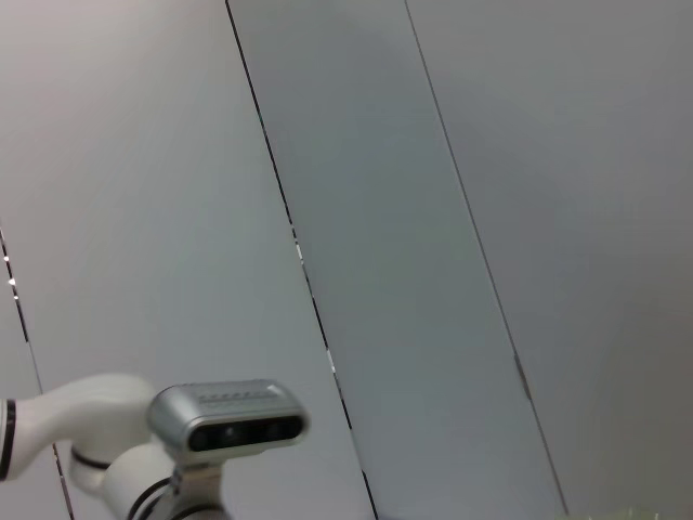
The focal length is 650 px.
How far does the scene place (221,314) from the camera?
38.22 inches

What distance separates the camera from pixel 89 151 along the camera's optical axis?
0.936 m

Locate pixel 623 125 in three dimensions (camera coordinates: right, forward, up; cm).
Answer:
(22.0, 53.9, 11.1)

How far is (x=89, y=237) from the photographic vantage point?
913 mm

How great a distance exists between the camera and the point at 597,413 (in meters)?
0.618

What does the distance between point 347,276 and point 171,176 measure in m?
0.304

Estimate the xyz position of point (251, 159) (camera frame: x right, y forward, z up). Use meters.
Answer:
(-0.162, 1.041, 0.162)

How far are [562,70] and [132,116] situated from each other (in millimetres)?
645

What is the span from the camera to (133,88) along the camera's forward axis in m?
0.982

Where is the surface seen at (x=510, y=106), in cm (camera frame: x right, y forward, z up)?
(15.0, 63.0, 14.8)

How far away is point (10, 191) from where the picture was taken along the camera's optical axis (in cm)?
88.1

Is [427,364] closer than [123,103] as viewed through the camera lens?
Yes

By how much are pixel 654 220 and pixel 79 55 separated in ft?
2.658

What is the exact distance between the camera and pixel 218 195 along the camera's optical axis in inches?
39.55

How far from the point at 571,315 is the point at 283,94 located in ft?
1.863

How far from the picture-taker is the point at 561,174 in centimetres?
59.7

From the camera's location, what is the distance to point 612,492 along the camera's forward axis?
62.2 centimetres

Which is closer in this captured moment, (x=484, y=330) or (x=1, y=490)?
(x=484, y=330)

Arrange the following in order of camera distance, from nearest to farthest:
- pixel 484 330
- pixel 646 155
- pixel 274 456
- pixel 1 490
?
pixel 646 155 → pixel 484 330 → pixel 1 490 → pixel 274 456

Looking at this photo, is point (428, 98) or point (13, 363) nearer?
point (428, 98)

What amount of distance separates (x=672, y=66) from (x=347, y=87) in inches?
17.07

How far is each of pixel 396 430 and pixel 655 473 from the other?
39.2 centimetres

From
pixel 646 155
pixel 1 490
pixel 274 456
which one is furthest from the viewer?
pixel 274 456
